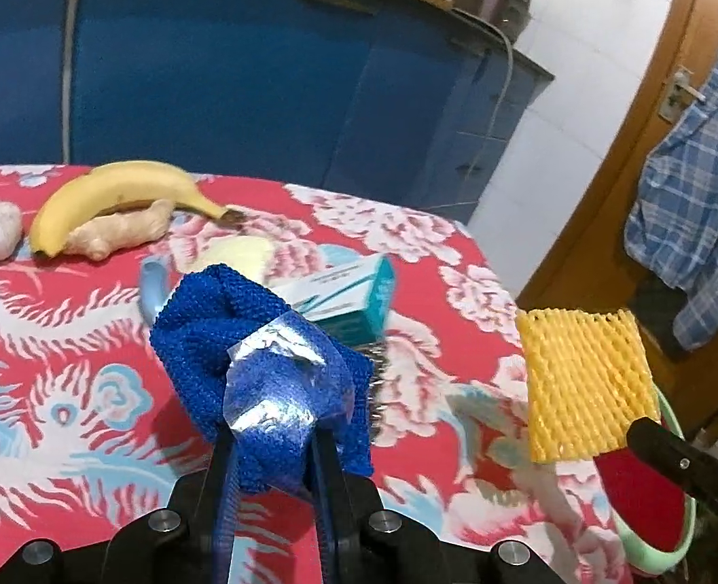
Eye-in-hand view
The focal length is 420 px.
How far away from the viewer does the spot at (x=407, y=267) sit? 364 mm
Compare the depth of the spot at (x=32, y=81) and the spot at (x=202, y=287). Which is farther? the spot at (x=32, y=81)
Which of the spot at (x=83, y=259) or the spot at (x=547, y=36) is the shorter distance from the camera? the spot at (x=83, y=259)
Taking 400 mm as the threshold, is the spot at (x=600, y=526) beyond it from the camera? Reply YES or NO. NO
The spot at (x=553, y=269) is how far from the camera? 1260 mm
